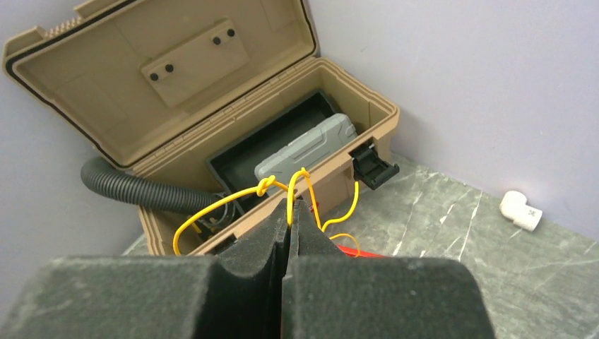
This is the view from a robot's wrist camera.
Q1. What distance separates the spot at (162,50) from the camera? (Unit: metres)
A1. Around 0.50 metres

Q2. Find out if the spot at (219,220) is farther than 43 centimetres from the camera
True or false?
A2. True

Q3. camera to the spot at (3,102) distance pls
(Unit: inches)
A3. Around 17 inches

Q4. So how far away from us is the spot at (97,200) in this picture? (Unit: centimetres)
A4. Around 61 centimetres

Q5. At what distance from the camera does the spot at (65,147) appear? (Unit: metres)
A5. Around 0.53 metres

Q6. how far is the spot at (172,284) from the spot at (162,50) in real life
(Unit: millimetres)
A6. Around 560 millimetres

